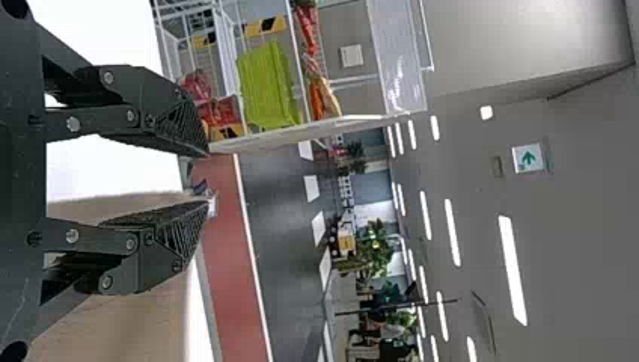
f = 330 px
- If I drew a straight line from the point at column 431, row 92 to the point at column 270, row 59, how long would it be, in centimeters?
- Roughly 103.2 centimeters.
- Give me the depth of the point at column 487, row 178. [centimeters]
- It's 414.0 centimeters away.
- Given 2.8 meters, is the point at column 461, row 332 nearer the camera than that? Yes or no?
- No.
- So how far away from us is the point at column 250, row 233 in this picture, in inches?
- Estimated at 122.6 inches.
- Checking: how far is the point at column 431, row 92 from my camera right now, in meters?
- About 1.928 meters from the camera.
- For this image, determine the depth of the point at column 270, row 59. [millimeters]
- Depth: 1375 millimeters.
